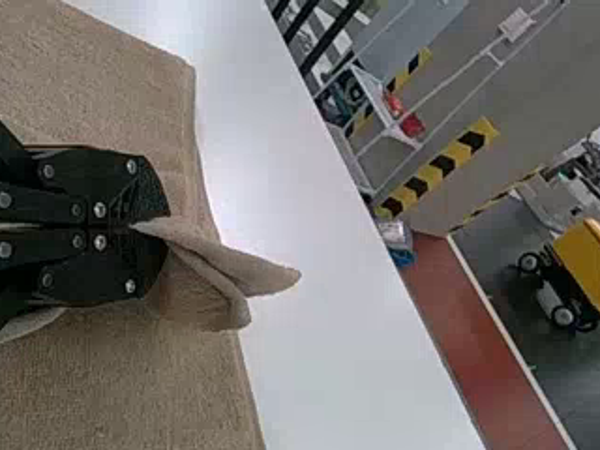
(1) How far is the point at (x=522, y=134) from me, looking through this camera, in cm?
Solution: 214.6 cm
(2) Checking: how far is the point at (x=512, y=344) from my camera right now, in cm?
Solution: 263.3 cm
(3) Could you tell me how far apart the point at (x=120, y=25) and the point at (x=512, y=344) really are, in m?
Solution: 2.890 m
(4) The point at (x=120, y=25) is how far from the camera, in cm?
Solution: 42.9 cm
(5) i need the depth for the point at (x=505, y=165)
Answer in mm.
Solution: 2382 mm
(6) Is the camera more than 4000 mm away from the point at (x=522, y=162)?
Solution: no
